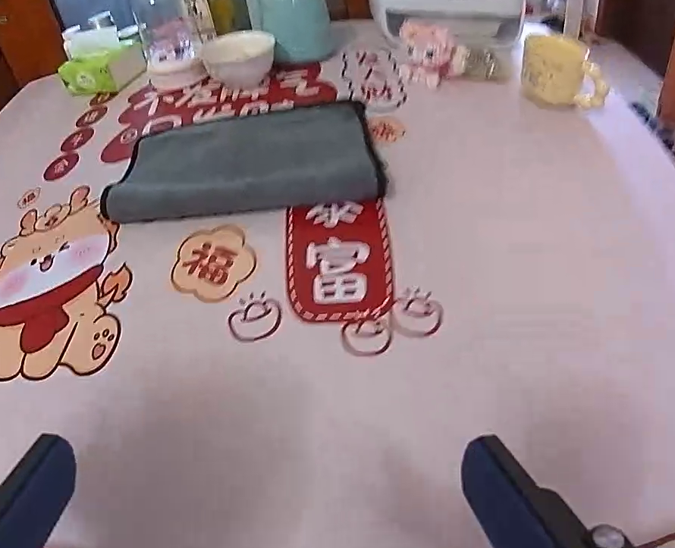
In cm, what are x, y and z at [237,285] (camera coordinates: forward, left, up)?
(39.8, 8.7, -1.0)

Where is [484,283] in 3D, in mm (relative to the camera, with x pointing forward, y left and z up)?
(389, -128, -7)

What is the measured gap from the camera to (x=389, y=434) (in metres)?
0.309

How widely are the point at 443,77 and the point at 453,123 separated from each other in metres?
0.127

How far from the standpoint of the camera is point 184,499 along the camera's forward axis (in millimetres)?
280

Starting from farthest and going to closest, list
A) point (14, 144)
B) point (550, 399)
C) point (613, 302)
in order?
point (14, 144), point (613, 302), point (550, 399)

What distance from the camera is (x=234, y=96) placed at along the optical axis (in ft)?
2.050

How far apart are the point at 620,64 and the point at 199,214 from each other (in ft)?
10.245

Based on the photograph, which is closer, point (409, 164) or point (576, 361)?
point (576, 361)

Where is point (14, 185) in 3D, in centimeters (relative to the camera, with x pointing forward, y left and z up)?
(54.2, 45.8, 13.8)

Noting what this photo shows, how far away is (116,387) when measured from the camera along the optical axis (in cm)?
33.6

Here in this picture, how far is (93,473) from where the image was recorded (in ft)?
0.950

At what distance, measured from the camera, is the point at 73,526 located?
0.858 ft

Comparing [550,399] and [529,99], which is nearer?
[550,399]

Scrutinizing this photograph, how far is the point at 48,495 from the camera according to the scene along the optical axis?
81mm

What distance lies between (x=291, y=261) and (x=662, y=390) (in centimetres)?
35.1

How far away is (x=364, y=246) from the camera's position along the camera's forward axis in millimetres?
422

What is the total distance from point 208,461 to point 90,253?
0.268 m

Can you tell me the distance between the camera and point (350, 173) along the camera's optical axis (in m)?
0.449

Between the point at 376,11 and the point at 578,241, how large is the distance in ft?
1.689

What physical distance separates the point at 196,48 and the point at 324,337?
0.548m

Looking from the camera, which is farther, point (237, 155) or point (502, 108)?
point (502, 108)

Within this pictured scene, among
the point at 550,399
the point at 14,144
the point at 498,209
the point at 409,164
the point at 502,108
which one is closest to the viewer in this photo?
the point at 550,399
